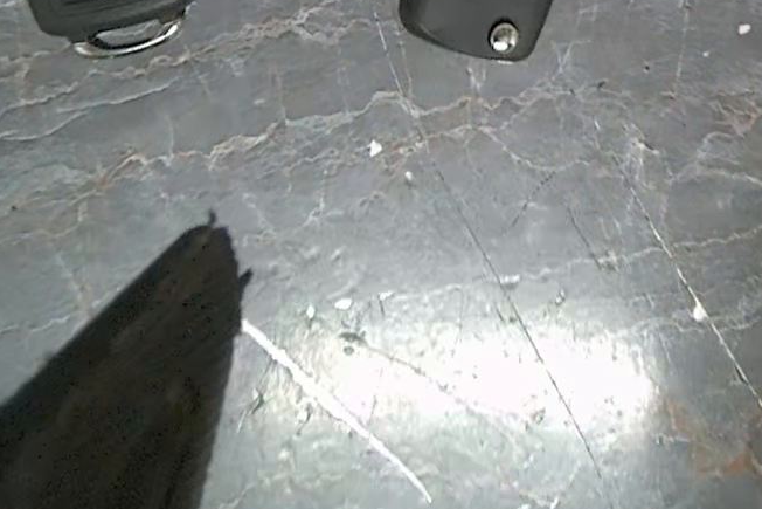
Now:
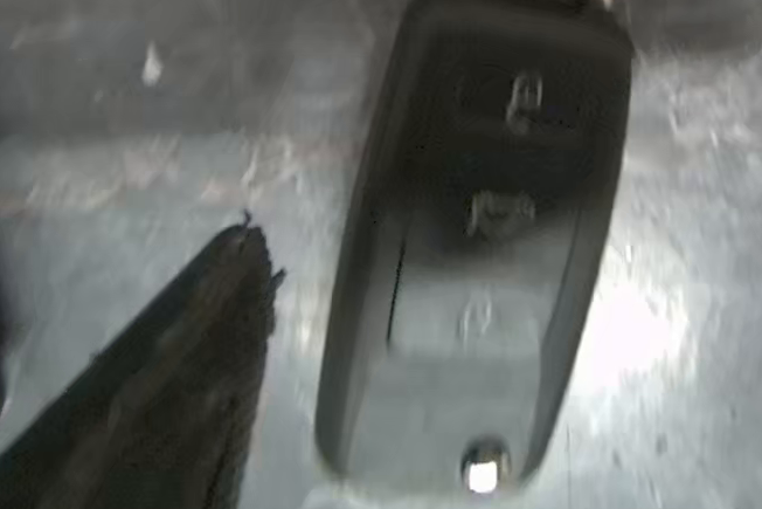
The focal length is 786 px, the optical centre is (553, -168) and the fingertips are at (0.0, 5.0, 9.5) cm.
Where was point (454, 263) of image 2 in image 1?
out of view
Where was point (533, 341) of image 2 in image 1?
out of view
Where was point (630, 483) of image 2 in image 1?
[579, 110]
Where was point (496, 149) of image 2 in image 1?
out of view
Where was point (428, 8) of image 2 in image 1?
out of view
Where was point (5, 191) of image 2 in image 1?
out of view
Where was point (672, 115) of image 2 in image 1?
out of view
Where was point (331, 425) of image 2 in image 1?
out of view
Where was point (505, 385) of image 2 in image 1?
out of view
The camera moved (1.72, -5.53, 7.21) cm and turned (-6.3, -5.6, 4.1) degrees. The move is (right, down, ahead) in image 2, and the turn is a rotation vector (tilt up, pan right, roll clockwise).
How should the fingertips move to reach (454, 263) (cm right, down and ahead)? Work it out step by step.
Same point in image 1: out of view, so can't triangulate
Estimated depth ≈ 10.0 cm
Right of the camera ≈ -1.3 cm
Down from the camera ≈ 5.1 cm
From the fingertips = (right, down, depth) − fingertips = (-1.3, 5.1, 10.0) − (0.0, 5.0, 9.5) = (-1.3, 0.1, 0.5) cm
Between the fingers? yes
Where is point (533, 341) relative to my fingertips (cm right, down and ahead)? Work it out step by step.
Same point in image 1: out of view, so can't triangulate
Estimated depth ≈ 10.4 cm
Right of the camera ≈ -0.3 cm
Down from the camera ≈ 6.3 cm
From the fingertips = (right, down, depth) − fingertips = (-0.3, 6.3, 10.4) − (0.0, 5.0, 9.5) = (-0.3, 1.3, 0.9) cm
Between the fingers? maybe
